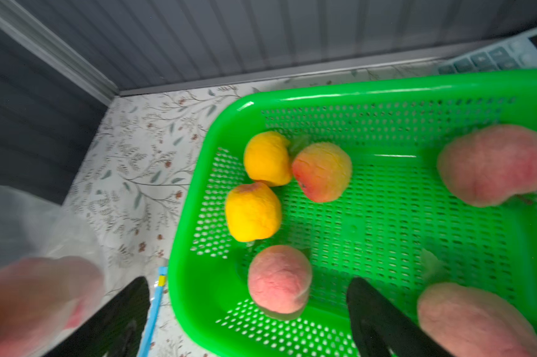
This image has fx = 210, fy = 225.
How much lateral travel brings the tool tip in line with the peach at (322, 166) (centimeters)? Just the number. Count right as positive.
+7
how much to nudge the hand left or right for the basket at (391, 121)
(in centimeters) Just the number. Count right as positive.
+16
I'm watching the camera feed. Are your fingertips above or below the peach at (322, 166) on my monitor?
below
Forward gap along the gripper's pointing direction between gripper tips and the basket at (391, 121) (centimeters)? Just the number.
18
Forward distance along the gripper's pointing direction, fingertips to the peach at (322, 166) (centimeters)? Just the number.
13
